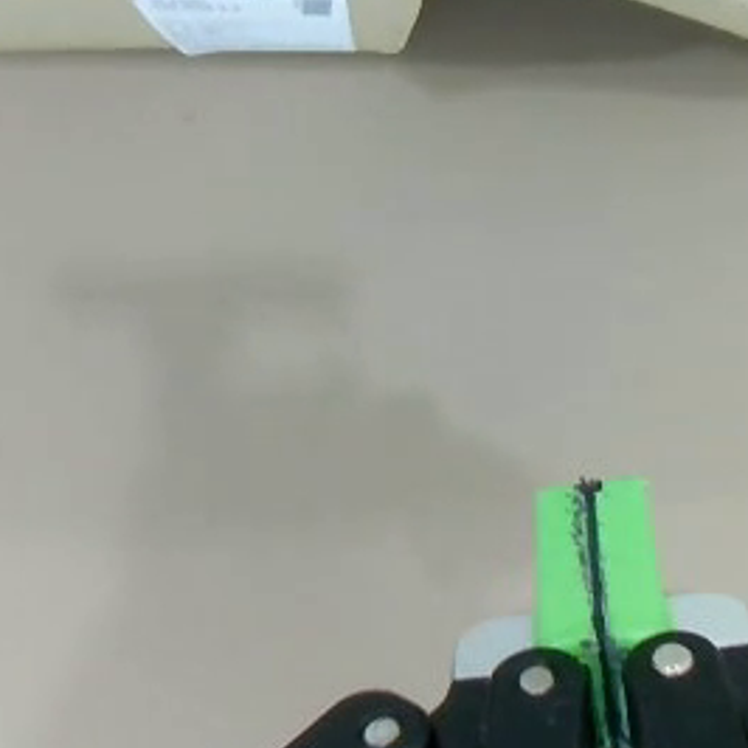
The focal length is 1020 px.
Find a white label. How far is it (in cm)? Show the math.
Position in the image: (201, 4)
Edge pixels: (139, 8), (347, 8)
Size in the image = 347 − 139 = 208 px
Real size ≈ 5.0 cm
Distance = focal length × real size ÷ size in the image = 1020 × 5.0 ÷ 208 = 24.5 cm
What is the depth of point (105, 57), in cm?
30.0
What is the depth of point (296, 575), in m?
0.309
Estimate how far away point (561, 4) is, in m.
0.317
